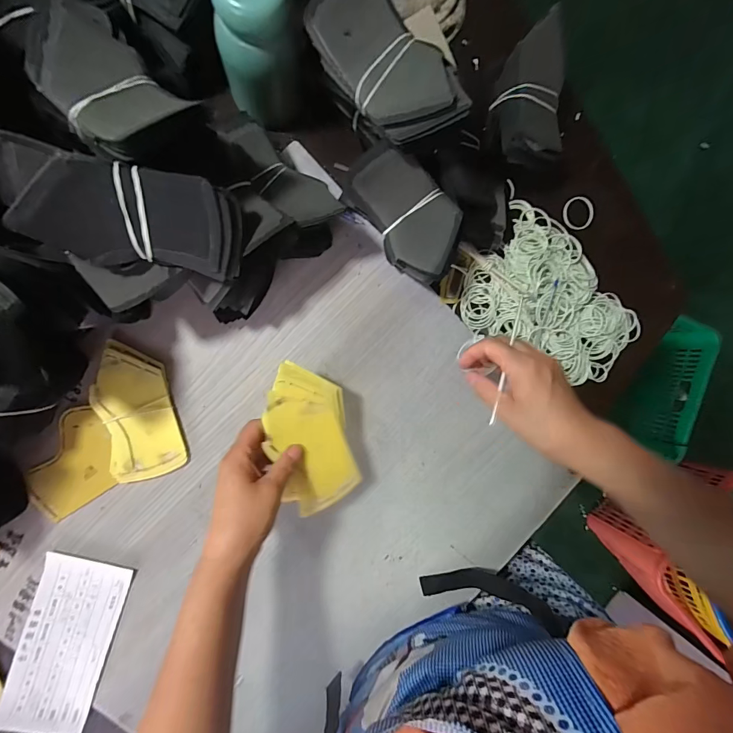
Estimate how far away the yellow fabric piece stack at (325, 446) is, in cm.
39.8
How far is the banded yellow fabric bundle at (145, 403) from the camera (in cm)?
41.9
